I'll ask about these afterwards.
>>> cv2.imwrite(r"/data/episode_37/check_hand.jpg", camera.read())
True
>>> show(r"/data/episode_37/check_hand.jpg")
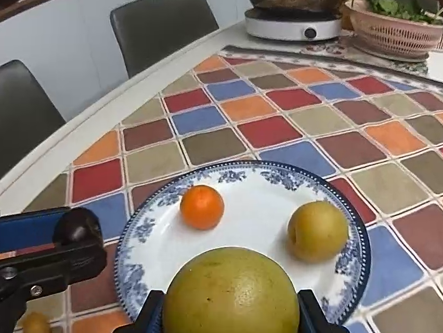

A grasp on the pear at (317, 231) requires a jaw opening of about 4.9 cm.
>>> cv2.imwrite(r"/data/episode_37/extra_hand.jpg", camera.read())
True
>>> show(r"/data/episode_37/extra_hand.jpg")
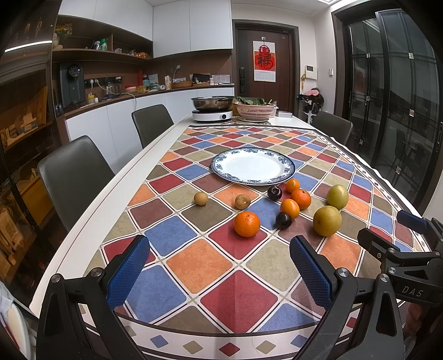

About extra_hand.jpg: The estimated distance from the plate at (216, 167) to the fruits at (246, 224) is 21.7 cm.
